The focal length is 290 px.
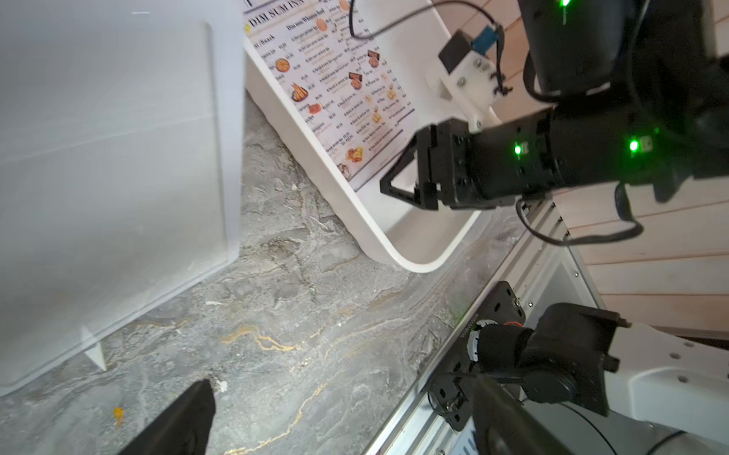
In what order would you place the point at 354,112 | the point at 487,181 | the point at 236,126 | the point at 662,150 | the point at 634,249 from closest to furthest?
the point at 236,126, the point at 662,150, the point at 487,181, the point at 354,112, the point at 634,249

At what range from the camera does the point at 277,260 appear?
27.5 centimetres

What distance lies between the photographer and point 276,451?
0.25 m

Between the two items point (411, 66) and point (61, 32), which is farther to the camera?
point (411, 66)

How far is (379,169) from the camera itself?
0.36 m

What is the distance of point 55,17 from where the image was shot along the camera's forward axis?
55 millimetres

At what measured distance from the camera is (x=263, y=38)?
0.983 feet

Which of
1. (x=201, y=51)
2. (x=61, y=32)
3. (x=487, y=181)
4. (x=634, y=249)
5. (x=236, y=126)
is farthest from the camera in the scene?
(x=634, y=249)

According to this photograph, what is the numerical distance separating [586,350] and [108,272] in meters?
0.38

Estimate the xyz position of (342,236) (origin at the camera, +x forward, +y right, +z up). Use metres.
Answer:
(0.318, -0.026, -0.009)

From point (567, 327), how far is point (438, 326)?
13.0cm

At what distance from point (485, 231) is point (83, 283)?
1.476 feet

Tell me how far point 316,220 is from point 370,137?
0.408 feet

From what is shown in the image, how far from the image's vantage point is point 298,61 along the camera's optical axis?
1.044ft

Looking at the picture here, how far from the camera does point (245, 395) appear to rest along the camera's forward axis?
24.3 centimetres

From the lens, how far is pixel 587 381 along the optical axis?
0.28 meters

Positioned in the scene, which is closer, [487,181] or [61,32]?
[61,32]

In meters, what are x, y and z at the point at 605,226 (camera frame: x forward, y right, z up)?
(0.537, 0.413, 0.001)

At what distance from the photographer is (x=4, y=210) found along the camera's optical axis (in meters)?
0.08

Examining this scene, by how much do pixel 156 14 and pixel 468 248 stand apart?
0.42 m

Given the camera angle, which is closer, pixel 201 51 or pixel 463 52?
pixel 201 51

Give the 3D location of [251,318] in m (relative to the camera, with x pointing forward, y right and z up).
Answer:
(0.255, -0.104, -0.077)

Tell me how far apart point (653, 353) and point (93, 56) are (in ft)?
1.29
